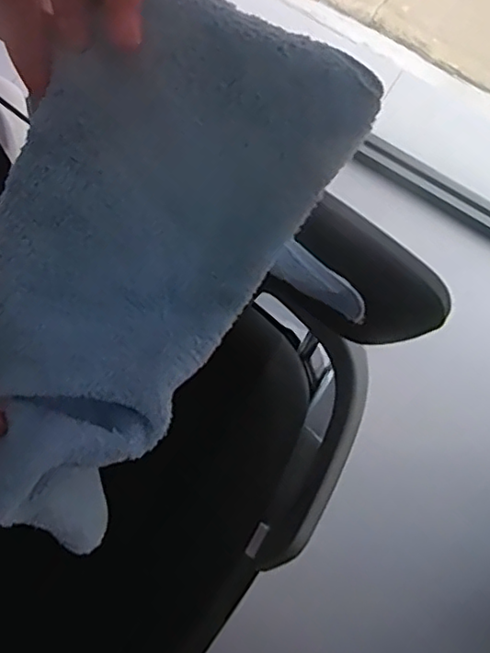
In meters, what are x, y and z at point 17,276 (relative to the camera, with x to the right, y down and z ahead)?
(-0.087, -0.019, 0.213)

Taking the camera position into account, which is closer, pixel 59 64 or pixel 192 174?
pixel 59 64

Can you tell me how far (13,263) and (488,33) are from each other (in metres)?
1.71

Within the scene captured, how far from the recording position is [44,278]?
21.5cm

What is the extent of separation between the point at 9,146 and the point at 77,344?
0.35 meters

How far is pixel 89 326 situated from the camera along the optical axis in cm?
22.7

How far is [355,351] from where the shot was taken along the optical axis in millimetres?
591

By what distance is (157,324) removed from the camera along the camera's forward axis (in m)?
0.24

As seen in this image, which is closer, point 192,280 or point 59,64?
point 59,64

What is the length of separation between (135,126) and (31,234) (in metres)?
0.06

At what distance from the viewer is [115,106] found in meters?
0.20

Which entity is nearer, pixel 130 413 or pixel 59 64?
pixel 59 64

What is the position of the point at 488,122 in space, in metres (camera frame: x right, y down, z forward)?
(0.577, -0.504, 1.468)

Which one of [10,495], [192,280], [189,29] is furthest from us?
[192,280]

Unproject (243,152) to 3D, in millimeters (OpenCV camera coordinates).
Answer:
(-2, -71, 230)

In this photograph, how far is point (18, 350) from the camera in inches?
8.62

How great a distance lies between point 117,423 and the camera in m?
0.23

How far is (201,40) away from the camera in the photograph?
0.20 m

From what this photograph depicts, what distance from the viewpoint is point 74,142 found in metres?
0.20

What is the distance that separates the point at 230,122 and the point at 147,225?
52mm

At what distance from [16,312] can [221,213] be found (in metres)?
0.09

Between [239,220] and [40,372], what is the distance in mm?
100

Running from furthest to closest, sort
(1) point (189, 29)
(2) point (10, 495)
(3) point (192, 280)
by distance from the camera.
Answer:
(3) point (192, 280)
(2) point (10, 495)
(1) point (189, 29)
